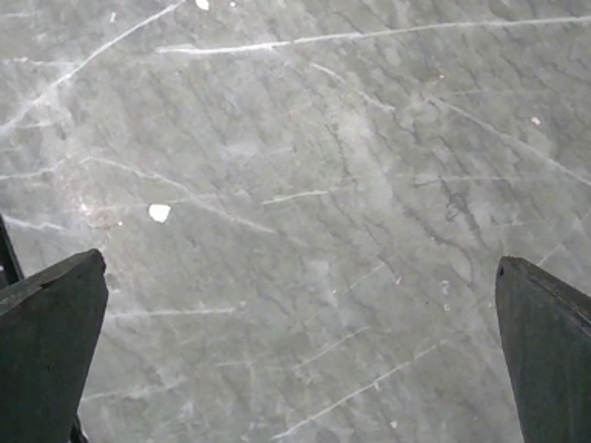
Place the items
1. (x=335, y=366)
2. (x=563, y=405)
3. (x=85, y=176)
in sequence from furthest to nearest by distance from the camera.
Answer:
(x=85, y=176) > (x=335, y=366) > (x=563, y=405)

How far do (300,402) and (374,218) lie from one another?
8.9cm

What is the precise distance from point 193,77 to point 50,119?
7.5 centimetres

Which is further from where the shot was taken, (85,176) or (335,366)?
(85,176)

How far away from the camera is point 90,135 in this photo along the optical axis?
0.330m

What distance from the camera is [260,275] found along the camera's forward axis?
31.2 cm

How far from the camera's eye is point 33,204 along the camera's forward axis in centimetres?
32.9

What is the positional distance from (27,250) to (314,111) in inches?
6.03

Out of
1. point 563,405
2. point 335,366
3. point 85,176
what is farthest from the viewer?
point 85,176

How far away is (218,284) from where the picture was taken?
0.314m

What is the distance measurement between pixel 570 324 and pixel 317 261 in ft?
0.689

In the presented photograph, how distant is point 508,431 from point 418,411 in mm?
39

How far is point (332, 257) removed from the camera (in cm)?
30.9

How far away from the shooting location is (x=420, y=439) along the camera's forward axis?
0.296m

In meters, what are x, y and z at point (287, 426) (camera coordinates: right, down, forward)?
(-0.003, 0.091, 0.303)

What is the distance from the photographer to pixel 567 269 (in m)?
0.296

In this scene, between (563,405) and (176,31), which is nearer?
(563,405)

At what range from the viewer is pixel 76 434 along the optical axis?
0.315 metres

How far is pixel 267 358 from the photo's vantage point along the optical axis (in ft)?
1.009

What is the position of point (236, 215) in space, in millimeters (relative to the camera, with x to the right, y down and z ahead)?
(-27, -3, 317)

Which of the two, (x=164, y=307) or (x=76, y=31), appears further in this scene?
(x=76, y=31)

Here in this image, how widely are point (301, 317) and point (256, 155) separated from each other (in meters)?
0.079

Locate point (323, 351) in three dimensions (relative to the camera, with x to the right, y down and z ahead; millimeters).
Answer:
(13, 58, 305)
